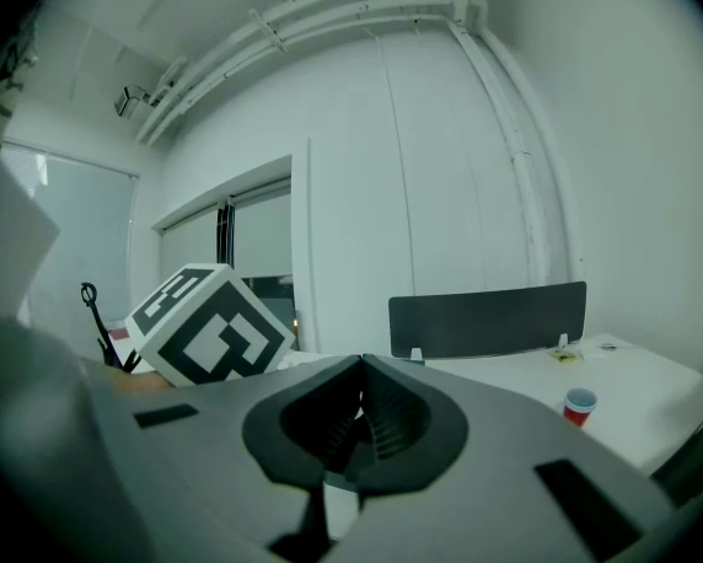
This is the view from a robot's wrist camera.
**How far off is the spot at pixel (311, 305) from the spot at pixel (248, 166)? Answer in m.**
0.970 m

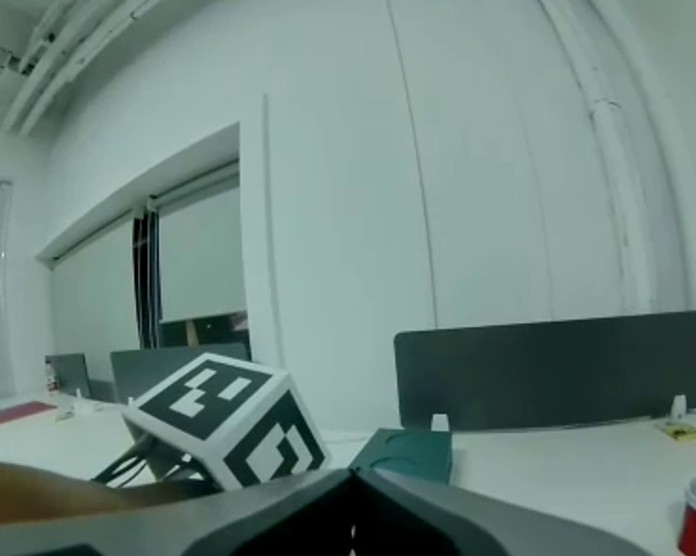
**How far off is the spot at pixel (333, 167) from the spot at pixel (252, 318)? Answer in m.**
0.522 m

